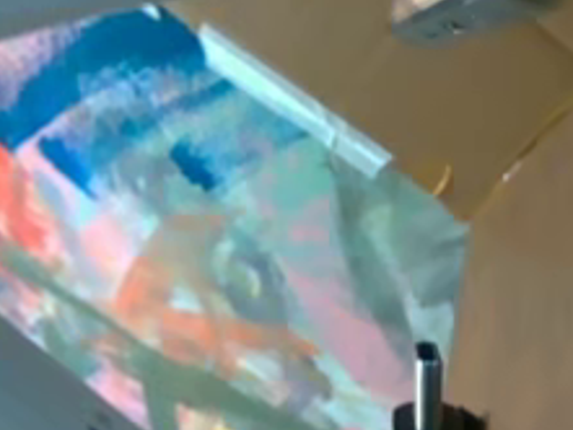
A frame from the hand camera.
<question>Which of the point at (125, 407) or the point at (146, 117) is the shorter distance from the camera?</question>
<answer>the point at (146, 117)</answer>
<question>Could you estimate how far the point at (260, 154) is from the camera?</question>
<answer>0.945 m</answer>
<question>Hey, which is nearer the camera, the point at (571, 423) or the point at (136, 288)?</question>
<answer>the point at (571, 423)</answer>
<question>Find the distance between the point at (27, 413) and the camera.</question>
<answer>0.357 m</answer>
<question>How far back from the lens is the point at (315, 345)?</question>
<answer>1.064 m</answer>
